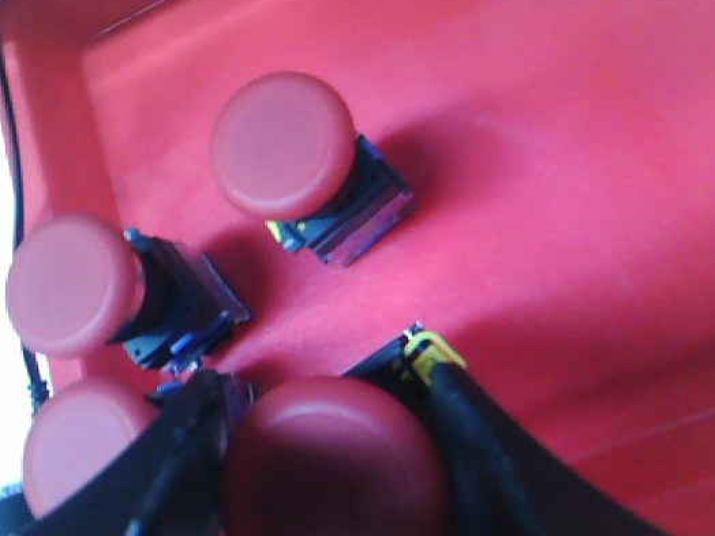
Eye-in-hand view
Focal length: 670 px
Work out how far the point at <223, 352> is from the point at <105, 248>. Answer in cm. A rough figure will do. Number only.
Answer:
8
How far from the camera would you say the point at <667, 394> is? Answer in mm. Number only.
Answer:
205
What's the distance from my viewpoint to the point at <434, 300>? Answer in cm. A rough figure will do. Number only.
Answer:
23
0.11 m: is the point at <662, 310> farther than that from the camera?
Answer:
yes
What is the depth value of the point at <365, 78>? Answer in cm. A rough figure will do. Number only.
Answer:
25
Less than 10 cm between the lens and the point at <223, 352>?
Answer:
no
